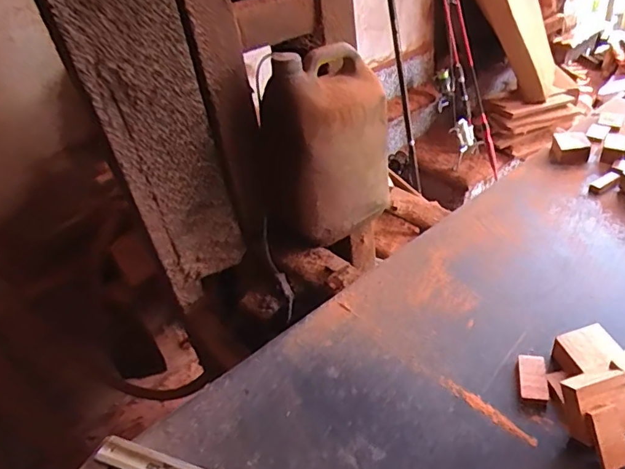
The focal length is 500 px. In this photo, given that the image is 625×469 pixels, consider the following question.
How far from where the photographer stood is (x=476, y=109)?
172.9cm

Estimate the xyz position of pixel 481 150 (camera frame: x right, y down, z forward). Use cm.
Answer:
(60.8, -30.1, 171.0)

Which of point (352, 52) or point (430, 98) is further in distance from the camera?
point (430, 98)

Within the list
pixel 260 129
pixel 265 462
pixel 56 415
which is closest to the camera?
pixel 265 462

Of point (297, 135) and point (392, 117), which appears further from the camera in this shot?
point (392, 117)

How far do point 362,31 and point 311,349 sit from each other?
54.04 inches

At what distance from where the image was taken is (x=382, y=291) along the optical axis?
0.635 m

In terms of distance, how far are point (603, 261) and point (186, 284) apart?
60.2 centimetres

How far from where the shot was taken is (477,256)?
2.167 feet

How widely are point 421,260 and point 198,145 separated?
33.9 cm

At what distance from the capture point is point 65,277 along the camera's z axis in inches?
47.41

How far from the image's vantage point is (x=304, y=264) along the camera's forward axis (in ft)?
2.532

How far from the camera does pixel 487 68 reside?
6.805ft

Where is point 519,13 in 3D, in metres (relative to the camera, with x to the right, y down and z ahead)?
(0.737, -0.788, 1.690)

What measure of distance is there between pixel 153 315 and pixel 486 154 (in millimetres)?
1196

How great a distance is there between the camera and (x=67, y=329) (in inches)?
46.81

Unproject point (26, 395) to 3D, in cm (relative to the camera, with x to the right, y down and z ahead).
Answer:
(-62.9, 36.3, 122.2)

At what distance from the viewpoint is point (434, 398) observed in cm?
49.9

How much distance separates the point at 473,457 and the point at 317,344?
0.715 feet

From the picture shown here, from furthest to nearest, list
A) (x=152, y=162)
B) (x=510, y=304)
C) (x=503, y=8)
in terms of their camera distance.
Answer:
(x=503, y=8) → (x=152, y=162) → (x=510, y=304)

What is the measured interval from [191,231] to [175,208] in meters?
0.045

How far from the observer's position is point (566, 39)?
2.209 meters

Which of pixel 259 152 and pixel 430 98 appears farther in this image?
pixel 430 98
